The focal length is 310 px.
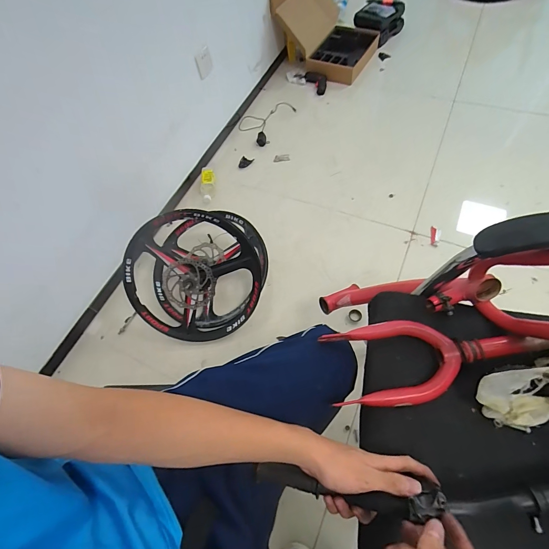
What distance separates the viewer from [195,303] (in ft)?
3.037

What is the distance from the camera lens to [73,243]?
950 millimetres

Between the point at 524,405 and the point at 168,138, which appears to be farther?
the point at 168,138

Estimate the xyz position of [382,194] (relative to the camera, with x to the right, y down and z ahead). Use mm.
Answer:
(426, -316, 1230)

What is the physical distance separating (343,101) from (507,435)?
1.570 m

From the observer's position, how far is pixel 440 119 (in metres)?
1.408

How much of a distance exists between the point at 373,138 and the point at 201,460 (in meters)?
1.453

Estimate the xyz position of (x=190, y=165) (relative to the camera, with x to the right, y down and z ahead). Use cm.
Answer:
(-37.6, -48.7, 140.1)

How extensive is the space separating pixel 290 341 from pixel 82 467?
12.49 inches

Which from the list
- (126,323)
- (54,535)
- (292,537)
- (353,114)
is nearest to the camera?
(54,535)

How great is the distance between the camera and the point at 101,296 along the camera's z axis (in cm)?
106.5

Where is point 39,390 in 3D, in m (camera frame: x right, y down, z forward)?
(-0.201, 0.100, 0.267)

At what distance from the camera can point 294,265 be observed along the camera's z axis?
44.48 inches

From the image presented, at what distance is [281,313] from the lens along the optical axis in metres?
1.058

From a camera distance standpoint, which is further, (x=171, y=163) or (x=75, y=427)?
(x=171, y=163)

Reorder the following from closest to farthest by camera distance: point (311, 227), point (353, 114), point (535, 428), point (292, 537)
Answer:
point (535, 428), point (292, 537), point (311, 227), point (353, 114)

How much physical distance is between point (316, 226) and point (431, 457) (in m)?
0.880

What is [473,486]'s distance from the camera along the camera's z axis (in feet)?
1.341

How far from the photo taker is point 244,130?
153.5cm

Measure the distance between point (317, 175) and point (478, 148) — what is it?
0.663 m

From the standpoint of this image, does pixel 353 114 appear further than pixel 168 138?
Yes

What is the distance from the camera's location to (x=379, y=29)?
1.630 m

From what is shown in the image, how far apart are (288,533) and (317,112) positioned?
1.652 meters
